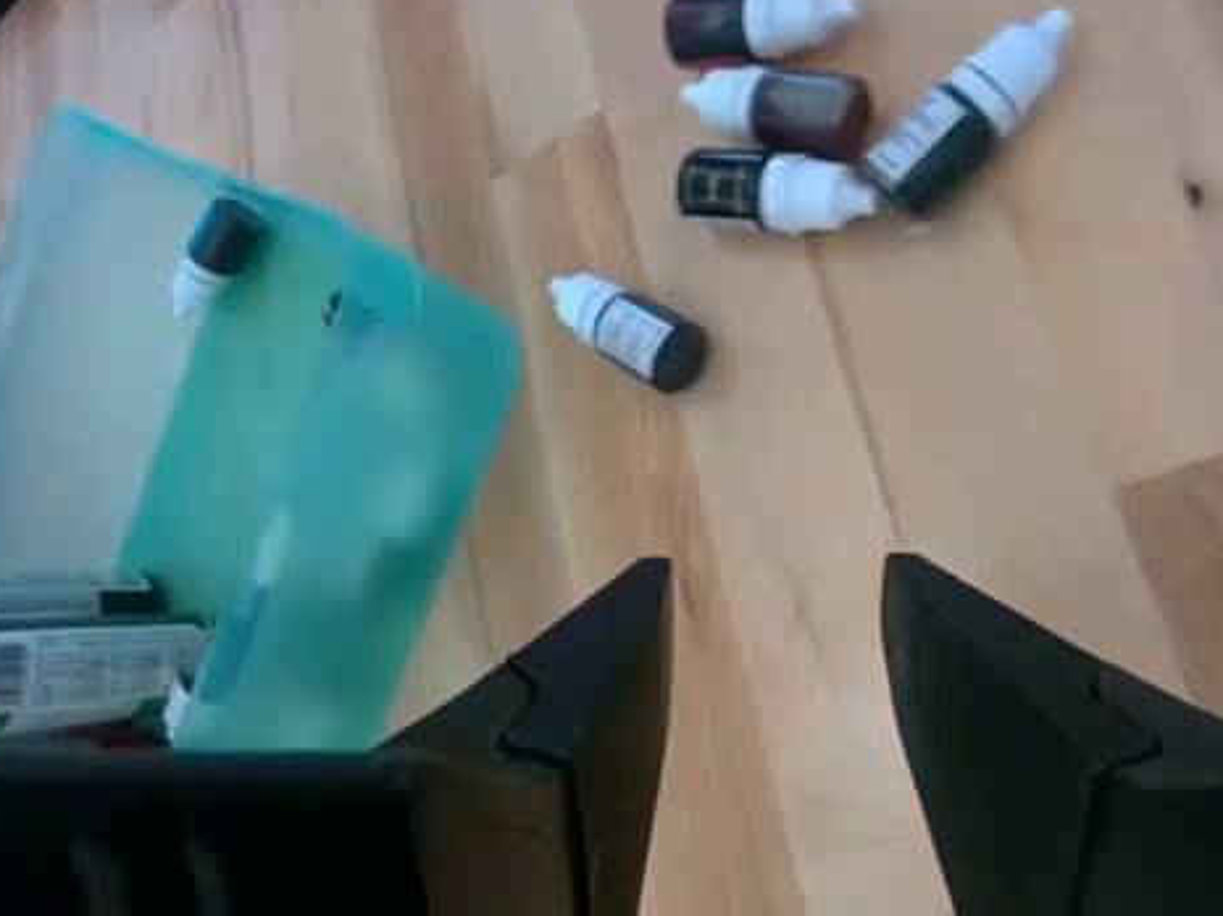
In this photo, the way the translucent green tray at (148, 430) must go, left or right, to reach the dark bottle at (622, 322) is right.
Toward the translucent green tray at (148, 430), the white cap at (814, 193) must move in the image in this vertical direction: down.
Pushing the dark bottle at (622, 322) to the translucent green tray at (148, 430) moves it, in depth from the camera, farther
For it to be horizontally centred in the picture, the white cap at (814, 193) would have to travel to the left.
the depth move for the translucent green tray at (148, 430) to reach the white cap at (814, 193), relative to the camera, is closer
